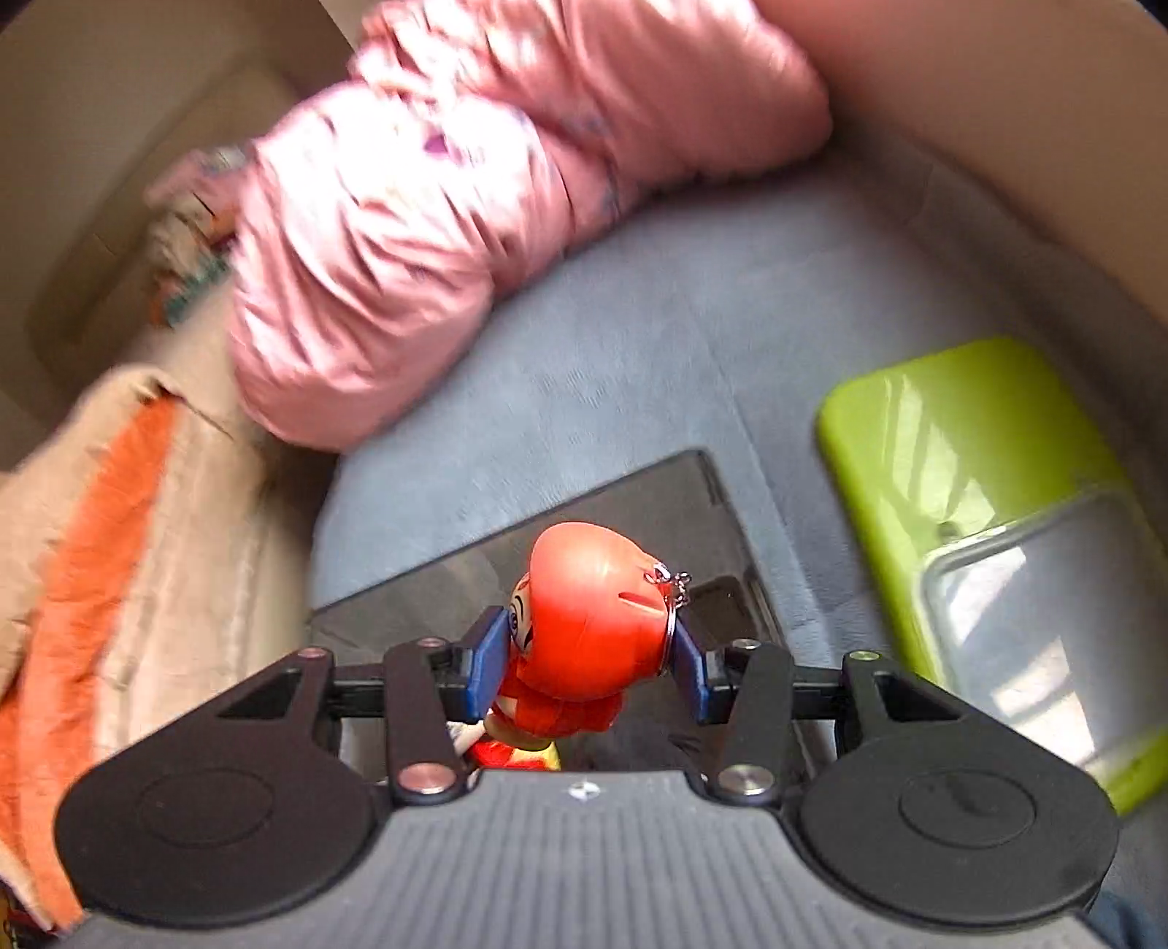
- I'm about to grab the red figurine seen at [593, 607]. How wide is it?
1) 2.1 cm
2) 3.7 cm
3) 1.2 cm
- 2) 3.7 cm
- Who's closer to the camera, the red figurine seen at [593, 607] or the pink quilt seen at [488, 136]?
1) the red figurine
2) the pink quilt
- 1) the red figurine
